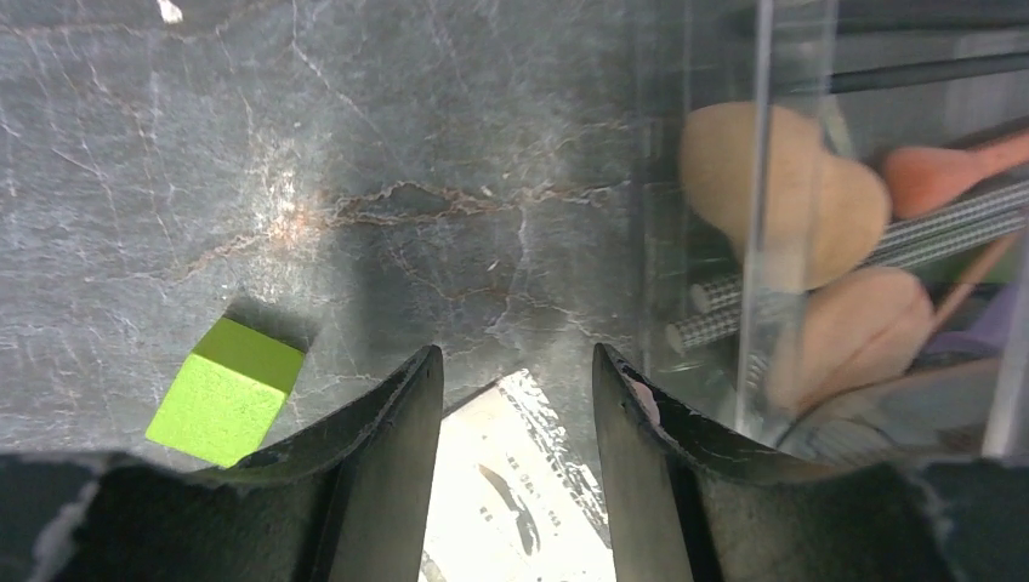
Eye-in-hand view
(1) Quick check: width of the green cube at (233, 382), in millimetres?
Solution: Approximately 24 millimetres.
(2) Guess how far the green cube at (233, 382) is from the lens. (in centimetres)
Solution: Its depth is about 12.3 centimetres.
